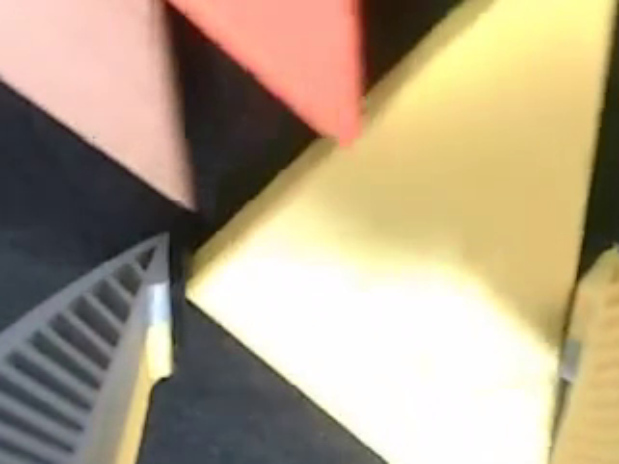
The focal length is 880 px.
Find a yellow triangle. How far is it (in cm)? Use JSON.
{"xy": [398, 274], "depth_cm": 11.2}
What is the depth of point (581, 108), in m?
0.102
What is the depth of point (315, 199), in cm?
10.7
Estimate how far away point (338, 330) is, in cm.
11.5
